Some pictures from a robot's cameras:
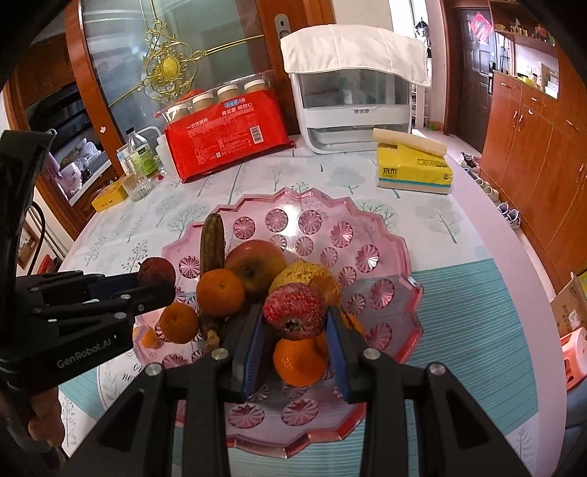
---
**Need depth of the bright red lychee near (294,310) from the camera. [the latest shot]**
The bright red lychee near (294,310) lies at roughly 0.103 m from the camera.

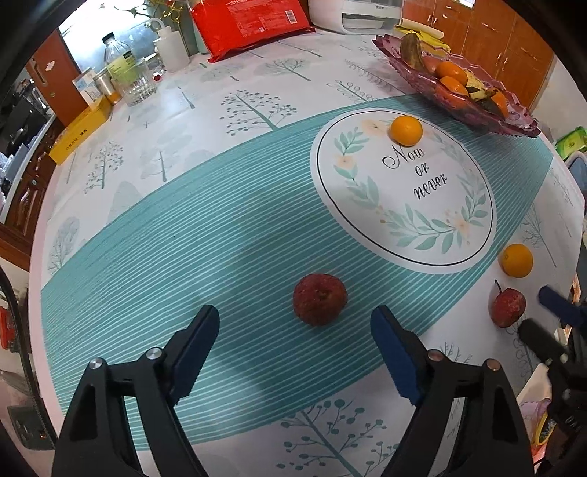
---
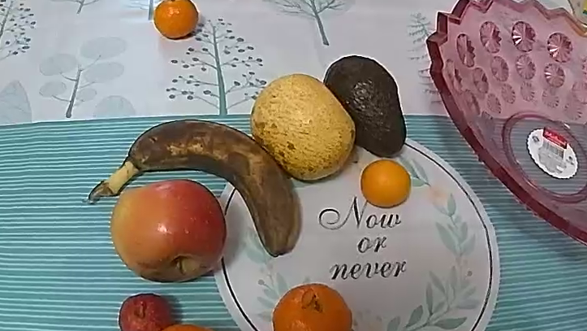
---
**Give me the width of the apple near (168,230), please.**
The span of the apple near (168,230) from edge to edge is 0.066 m.

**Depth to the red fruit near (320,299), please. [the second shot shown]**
The red fruit near (320,299) sits 0.123 m from the camera.

